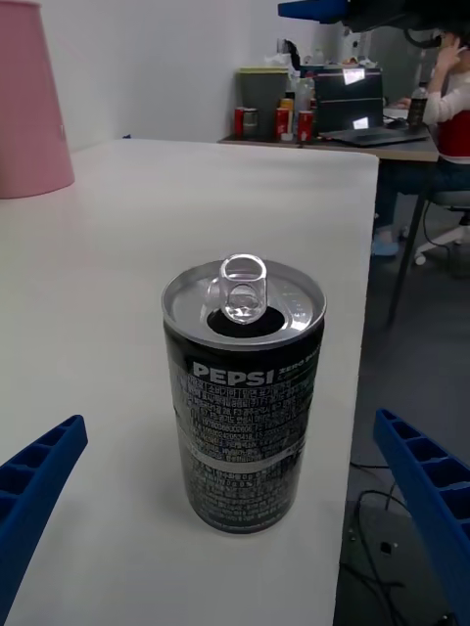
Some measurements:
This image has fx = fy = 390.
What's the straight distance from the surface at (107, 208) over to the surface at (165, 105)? approx 73.2 cm
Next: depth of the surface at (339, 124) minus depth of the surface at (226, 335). It's 151.3 cm deeper.
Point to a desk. (416, 150)
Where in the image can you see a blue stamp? I can't answer that: there isn't a blue stamp in the photo.
